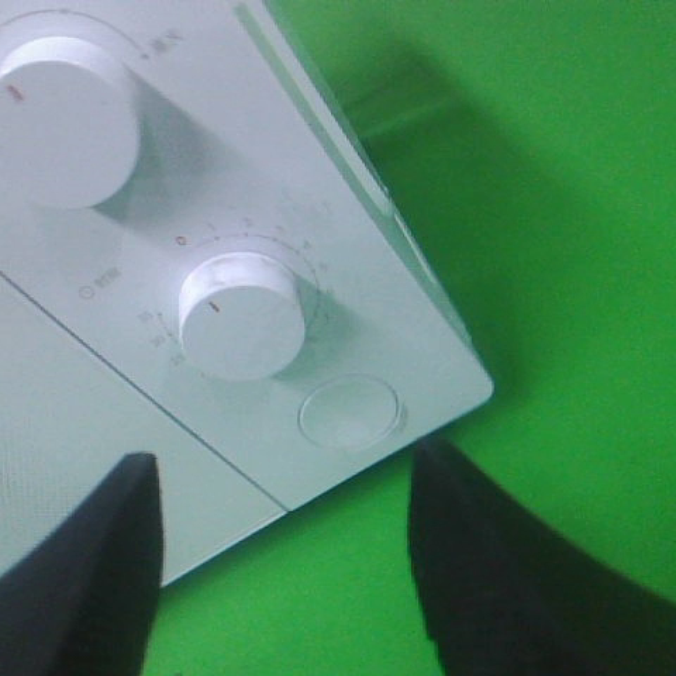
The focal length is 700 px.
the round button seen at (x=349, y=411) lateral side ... right
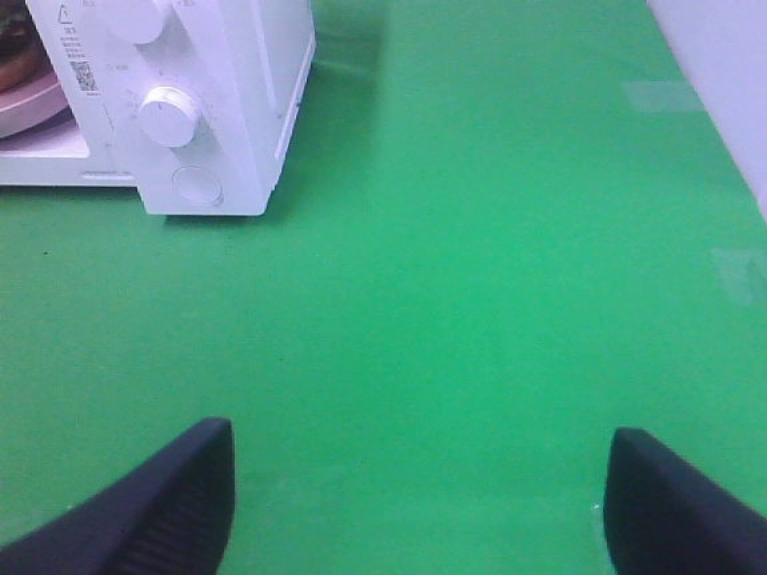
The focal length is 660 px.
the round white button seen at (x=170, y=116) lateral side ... left
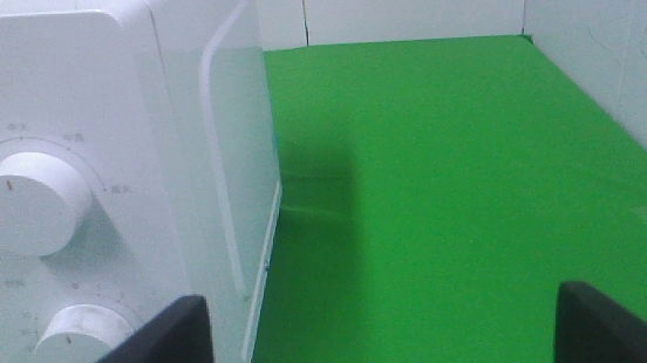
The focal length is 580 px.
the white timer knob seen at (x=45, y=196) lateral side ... left
